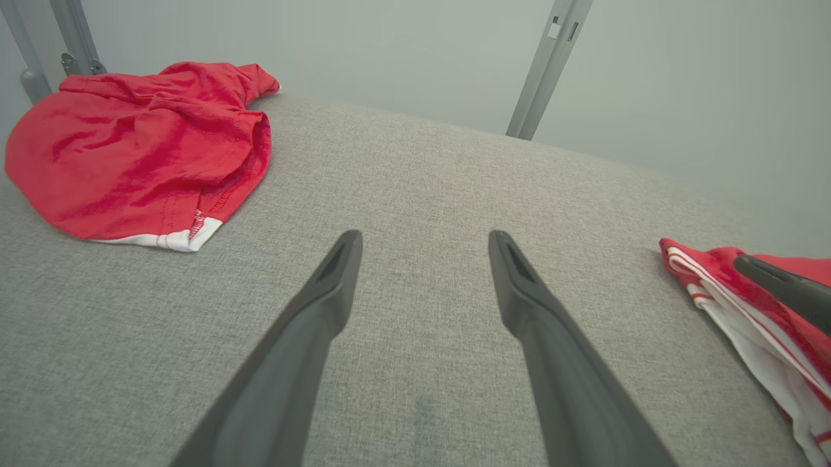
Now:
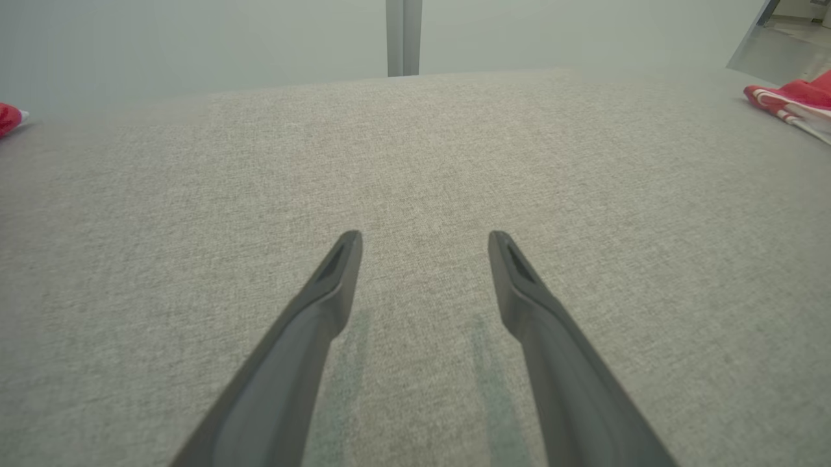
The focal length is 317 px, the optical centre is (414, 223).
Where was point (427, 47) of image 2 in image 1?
[548, 120]
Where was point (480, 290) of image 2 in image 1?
[551, 286]
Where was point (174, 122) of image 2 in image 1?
[373, 124]
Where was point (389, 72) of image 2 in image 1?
[509, 131]
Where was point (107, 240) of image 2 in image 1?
[341, 181]
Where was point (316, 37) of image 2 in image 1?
[463, 88]
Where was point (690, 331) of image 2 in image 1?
[685, 366]
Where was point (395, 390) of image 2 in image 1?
[489, 312]
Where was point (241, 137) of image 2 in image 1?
[416, 149]
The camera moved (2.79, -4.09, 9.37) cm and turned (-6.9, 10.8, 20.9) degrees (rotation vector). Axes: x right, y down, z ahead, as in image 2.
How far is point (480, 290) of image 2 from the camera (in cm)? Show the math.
In image 1: (551, 286)
Lens distortion: small
Corrected for the turn = (551, 286) rotated by (6.9, -10.8, -20.9) degrees = (491, 206)
Disparity in y = 206 − 290 = -84 px
Pixels from centre = 206 − 223 = -17 px
Depth = (focal length × move down − pixels from centre × move ahead) / disparity = (317 × (-4.09) − (-17) × 9.37) / (-84) = (-1296.53 − (-159.29)) / (-84) = -1137.24 / (-84) = 13.5 cm
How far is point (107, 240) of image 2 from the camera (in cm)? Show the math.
In image 1: (341, 181)
Lens distortion: too large to triangulate
Depth ≈ 14.9 cm
